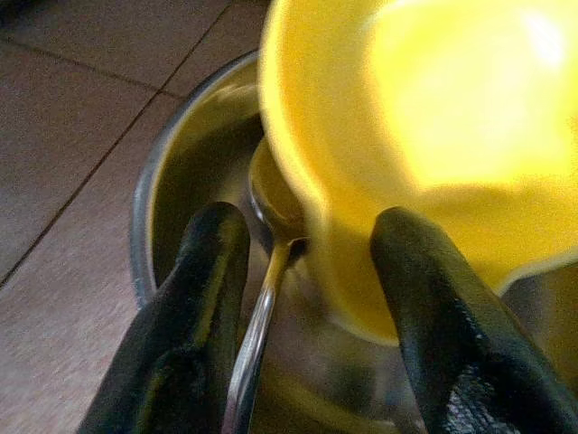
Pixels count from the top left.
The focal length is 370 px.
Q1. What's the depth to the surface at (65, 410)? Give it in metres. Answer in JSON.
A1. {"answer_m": 0.101}

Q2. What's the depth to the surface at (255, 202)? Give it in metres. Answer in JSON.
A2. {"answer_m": 0.134}

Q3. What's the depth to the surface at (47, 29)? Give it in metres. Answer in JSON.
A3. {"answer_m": 0.180}

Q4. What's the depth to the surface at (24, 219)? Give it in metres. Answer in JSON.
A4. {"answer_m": 0.129}

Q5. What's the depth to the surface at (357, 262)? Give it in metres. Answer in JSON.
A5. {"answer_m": 0.101}

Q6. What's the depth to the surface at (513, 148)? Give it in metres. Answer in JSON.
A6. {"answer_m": 0.131}

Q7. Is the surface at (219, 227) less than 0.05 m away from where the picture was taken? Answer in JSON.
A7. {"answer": false}

